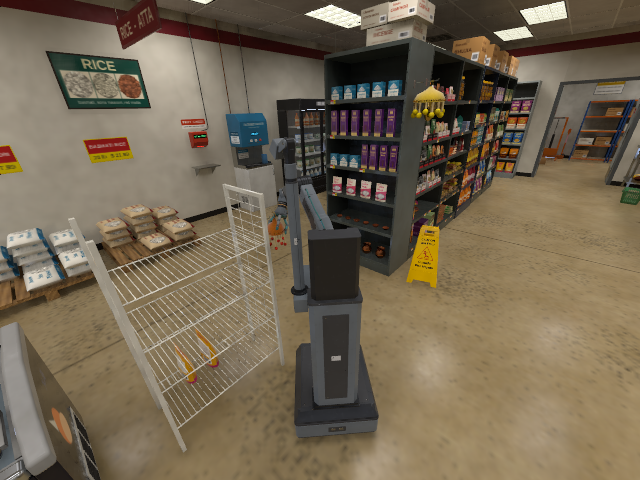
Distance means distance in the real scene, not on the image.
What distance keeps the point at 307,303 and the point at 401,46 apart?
227.1cm

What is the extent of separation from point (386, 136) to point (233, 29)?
12.539ft

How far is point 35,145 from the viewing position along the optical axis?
3138 millimetres

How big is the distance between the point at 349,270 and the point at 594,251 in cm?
415.1

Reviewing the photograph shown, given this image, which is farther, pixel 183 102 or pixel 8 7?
pixel 183 102

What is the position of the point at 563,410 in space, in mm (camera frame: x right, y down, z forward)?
(1529, 1071, 1659)

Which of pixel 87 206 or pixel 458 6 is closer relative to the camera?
pixel 87 206

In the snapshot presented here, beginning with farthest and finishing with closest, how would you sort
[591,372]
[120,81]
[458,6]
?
[458,6] > [120,81] > [591,372]

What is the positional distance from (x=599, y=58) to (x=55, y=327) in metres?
10.147

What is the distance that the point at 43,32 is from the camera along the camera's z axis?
295.7 cm

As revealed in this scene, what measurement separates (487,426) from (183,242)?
3824 mm

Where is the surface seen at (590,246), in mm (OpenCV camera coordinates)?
(3637, 87, 3552)

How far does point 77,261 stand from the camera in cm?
293.8

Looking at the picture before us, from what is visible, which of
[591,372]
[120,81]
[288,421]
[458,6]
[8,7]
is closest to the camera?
[288,421]

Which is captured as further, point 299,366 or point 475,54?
point 475,54

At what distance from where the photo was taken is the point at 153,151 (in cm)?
405.2

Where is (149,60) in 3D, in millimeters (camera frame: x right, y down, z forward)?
(-2401, -2527, 3720)

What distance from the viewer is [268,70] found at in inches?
201.38

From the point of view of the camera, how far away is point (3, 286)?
2.864 meters

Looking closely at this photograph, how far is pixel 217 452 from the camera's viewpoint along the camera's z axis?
4.946ft

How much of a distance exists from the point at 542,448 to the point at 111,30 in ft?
18.944

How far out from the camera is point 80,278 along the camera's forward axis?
300.1cm

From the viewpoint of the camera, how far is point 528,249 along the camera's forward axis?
11.573 feet
